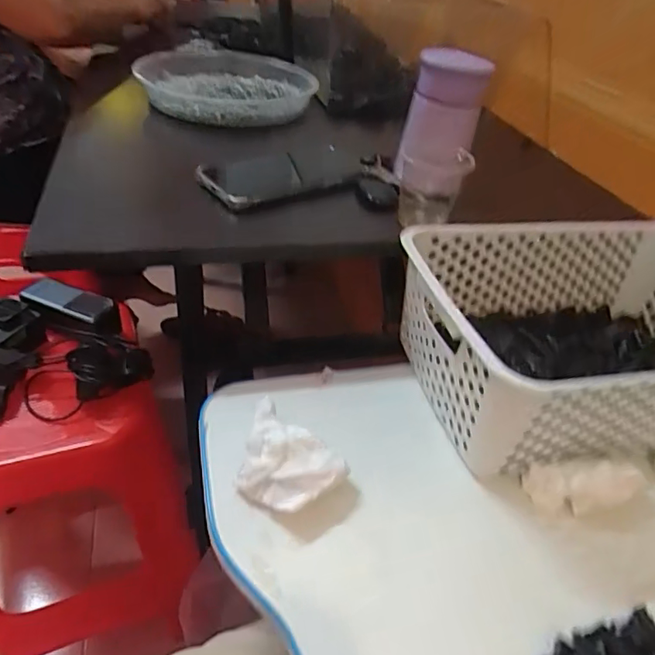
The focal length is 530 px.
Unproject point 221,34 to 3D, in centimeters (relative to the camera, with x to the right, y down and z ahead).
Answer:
(-21.3, -58.5, 105.1)

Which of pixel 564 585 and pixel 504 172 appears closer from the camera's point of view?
pixel 564 585

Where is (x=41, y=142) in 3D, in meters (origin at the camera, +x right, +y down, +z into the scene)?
(-0.492, -0.319, 0.906)

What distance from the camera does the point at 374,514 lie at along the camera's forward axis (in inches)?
14.30

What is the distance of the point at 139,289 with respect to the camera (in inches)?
52.47

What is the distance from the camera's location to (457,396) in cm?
39.5

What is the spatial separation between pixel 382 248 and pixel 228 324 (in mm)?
1156

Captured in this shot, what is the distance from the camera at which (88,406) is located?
2.122 ft

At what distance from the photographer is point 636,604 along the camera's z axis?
33.3cm

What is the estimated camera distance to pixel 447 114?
20.54 inches

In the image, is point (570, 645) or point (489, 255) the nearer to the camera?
point (570, 645)

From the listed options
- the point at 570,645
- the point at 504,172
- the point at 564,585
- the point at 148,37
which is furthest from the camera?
the point at 148,37

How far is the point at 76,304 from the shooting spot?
2.372 ft

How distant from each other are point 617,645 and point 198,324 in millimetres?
1370

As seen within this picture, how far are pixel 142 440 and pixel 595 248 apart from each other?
559 millimetres

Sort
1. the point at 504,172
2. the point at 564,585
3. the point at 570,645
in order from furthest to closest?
the point at 504,172, the point at 564,585, the point at 570,645

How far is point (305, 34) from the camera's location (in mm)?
1014

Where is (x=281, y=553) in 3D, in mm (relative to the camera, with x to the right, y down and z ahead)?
(-29, 144, 337)

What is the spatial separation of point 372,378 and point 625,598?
0.238 m

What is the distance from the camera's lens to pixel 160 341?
1.491m

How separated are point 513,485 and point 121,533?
86.6 centimetres
